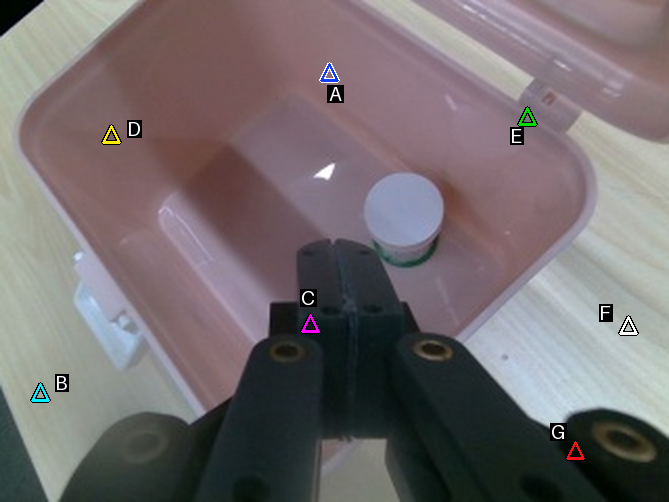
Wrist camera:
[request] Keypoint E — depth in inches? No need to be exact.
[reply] 7 inches
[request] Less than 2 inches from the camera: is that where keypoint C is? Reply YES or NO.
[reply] NO
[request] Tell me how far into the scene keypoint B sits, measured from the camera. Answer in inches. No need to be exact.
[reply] 12 inches
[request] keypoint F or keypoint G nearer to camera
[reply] keypoint G
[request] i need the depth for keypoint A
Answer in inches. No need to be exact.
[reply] 11 inches
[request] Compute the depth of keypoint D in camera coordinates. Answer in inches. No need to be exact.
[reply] 10 inches
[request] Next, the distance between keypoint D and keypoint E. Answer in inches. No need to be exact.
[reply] 9 inches
